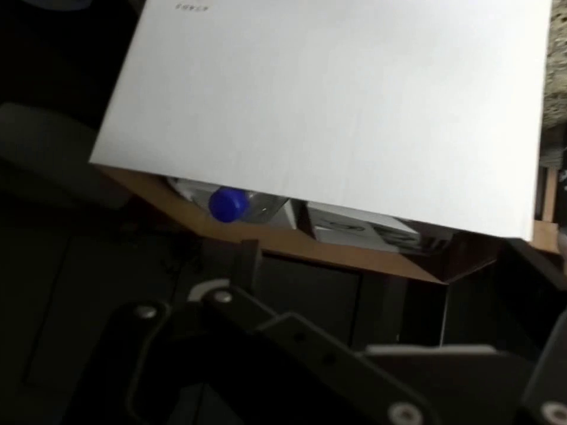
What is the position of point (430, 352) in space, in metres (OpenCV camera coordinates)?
(0.033, 0.032, 0.097)

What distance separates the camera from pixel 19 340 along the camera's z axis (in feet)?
13.790

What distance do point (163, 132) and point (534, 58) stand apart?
337mm

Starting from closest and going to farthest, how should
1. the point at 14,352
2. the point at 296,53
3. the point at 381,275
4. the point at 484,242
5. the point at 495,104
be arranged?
the point at 495,104 → the point at 296,53 → the point at 484,242 → the point at 381,275 → the point at 14,352

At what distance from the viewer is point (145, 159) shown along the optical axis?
15.47 inches

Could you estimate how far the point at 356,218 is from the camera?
51.3cm

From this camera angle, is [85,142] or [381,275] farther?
[381,275]

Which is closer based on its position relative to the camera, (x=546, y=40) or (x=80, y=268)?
(x=546, y=40)

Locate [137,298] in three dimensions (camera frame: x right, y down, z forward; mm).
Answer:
(-1346, 794, 4054)

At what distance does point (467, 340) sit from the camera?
152.4cm

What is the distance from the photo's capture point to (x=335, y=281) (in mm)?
3976

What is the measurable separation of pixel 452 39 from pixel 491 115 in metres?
0.083

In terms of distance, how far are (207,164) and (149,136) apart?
65 mm

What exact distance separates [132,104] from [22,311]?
4.614 metres

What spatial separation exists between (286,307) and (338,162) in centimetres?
380.3

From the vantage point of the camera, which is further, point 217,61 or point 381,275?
point 381,275

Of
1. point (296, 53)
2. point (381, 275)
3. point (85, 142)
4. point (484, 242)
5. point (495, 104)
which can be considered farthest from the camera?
point (381, 275)

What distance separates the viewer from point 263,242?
681 mm

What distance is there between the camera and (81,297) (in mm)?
4231

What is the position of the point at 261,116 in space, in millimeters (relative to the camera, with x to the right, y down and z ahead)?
(-19, -85, 386)

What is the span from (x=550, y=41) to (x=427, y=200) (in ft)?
0.941

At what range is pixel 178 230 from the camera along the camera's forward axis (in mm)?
4004

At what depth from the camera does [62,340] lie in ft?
13.767
